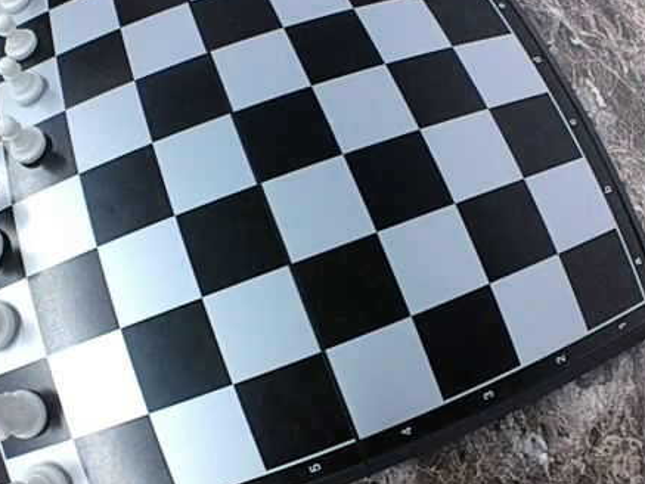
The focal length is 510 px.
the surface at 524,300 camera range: 0.17m
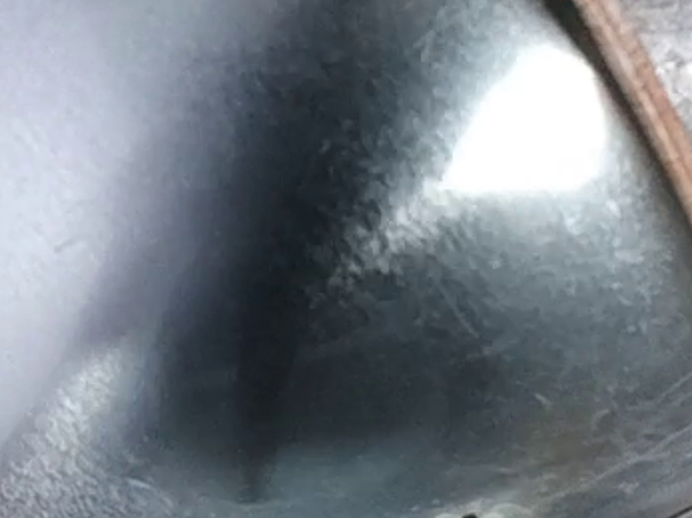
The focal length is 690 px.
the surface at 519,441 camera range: 0.10m
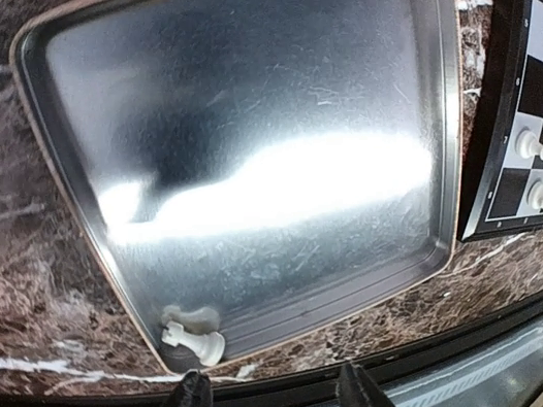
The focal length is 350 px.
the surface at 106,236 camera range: 0.13m
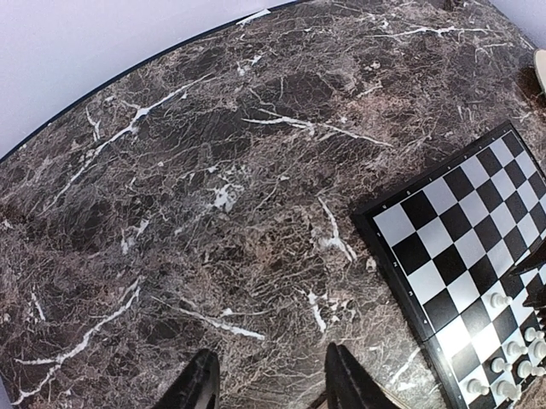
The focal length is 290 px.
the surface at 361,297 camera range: 0.26m
